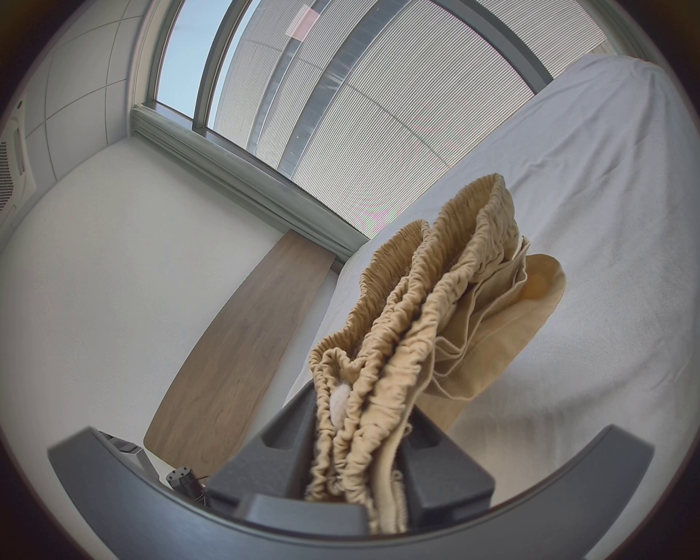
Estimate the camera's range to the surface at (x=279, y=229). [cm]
Depth: 132.4 cm.
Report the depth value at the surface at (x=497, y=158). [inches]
Around 17.6 in.
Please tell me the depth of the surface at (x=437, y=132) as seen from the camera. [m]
0.758 m.
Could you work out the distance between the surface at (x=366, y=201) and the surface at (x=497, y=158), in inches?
About 31.4 in.
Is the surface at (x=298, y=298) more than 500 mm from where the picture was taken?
Yes.
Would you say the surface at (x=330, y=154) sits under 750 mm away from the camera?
No.
